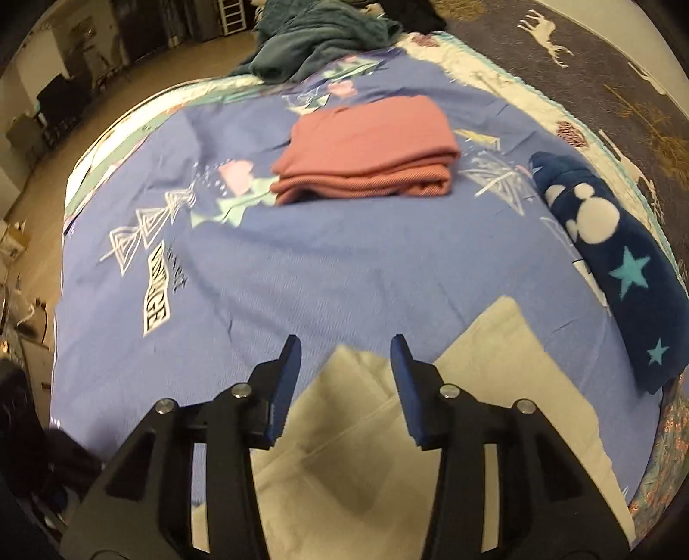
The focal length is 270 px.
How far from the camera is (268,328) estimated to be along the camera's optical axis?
164 millimetres

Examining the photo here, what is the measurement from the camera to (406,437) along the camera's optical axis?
0.122 meters

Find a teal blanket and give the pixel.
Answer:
(318, 34)

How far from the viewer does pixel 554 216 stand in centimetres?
26.5

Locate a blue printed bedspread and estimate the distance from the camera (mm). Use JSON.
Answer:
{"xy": [344, 267], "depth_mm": 186}

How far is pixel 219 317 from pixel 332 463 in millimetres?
125

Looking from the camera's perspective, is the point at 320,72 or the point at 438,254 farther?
the point at 320,72

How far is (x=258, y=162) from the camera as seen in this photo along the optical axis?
360mm

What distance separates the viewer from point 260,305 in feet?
0.571

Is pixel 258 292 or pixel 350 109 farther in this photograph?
pixel 350 109

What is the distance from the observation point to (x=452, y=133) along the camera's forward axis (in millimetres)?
221

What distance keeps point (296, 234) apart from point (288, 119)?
35.8cm

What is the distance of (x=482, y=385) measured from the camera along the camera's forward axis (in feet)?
0.440

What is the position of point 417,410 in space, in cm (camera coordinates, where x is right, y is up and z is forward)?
(2.4, -4.6, 7.8)

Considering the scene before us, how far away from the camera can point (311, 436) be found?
4.68 inches

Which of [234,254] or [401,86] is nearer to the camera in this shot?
[234,254]

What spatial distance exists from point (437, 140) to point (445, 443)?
0.798 ft

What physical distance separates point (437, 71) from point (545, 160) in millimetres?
391

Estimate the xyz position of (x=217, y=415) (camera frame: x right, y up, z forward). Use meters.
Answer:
(-0.041, -0.046, 0.069)
